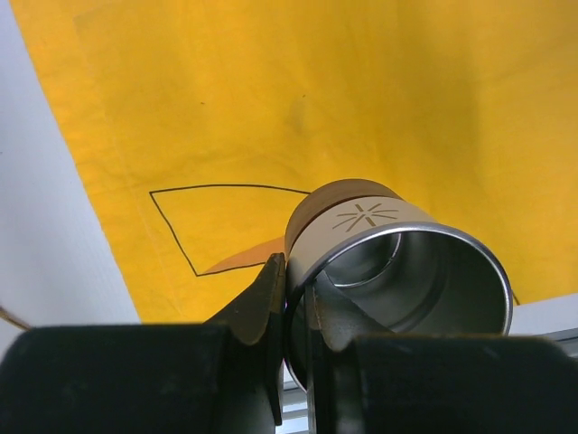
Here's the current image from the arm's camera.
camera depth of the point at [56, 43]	29.0 cm
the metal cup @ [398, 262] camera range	17.5 cm
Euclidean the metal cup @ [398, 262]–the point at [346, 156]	14.9 cm
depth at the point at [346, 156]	30.4 cm
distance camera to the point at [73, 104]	30.3 cm
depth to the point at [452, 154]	29.9 cm
